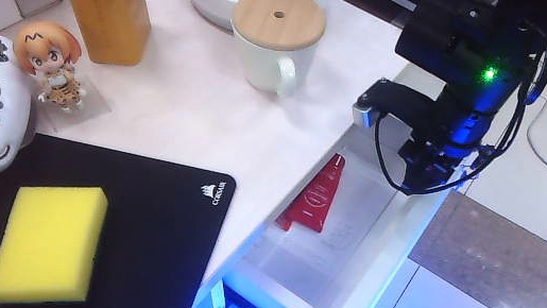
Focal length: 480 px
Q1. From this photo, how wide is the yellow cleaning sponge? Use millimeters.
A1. about 73 mm

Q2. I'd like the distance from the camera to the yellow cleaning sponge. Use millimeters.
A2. about 396 mm

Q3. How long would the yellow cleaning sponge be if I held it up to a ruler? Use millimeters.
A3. about 102 mm

